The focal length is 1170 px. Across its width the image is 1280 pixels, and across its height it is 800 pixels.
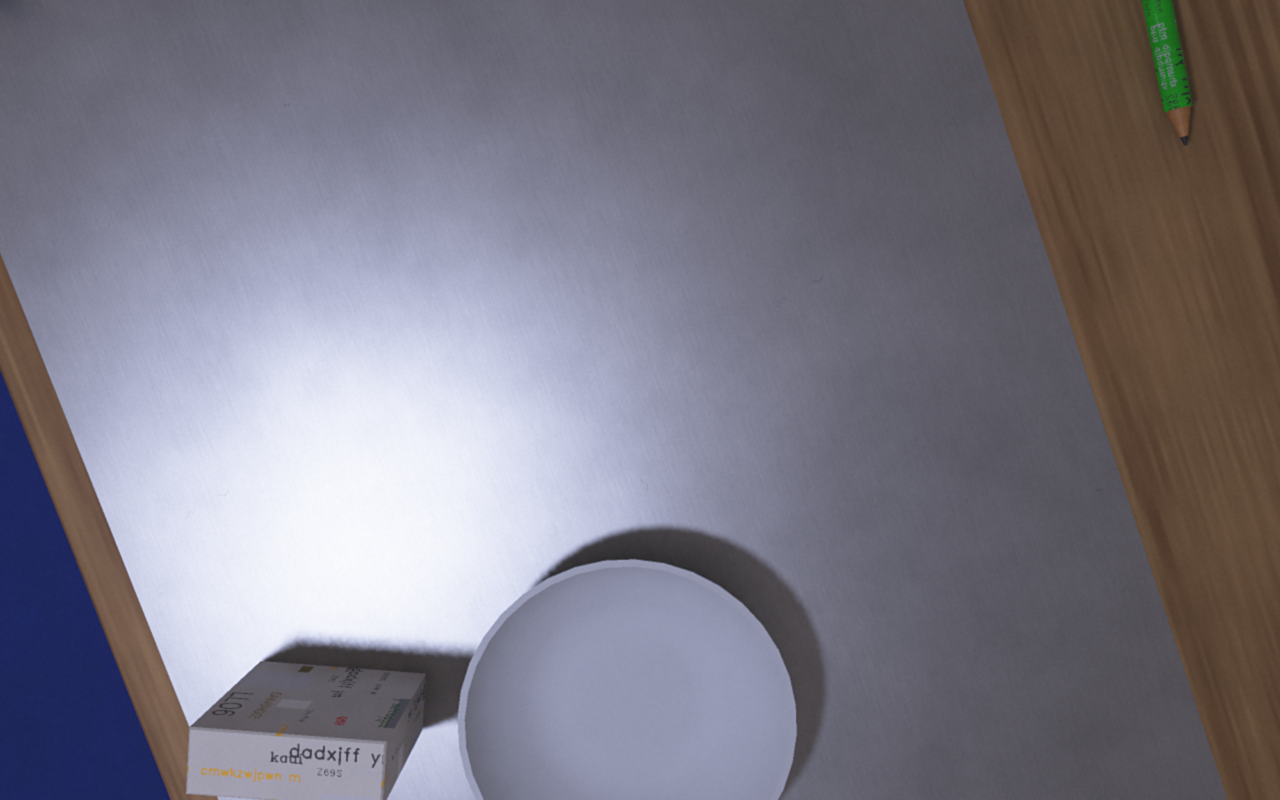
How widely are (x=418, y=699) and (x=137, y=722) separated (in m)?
1.124

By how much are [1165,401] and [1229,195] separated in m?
0.093

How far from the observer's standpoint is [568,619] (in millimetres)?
512

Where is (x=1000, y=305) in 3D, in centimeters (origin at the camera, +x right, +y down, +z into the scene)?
(15.8, -4.1, 51.1)

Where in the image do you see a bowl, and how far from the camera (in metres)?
[627, 693], 0.520 metres

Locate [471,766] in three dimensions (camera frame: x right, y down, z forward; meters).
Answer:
(-0.071, 0.154, 0.489)

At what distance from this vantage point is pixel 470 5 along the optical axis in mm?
501

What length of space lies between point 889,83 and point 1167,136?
0.404 ft

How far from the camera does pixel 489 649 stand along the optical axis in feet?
1.605

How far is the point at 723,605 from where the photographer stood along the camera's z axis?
49.2 centimetres

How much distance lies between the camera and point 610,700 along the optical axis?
1.706ft

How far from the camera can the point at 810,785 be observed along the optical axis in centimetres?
52.7

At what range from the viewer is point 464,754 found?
488mm

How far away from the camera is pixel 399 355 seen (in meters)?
0.512

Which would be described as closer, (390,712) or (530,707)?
(390,712)

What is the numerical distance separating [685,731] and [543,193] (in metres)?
0.246
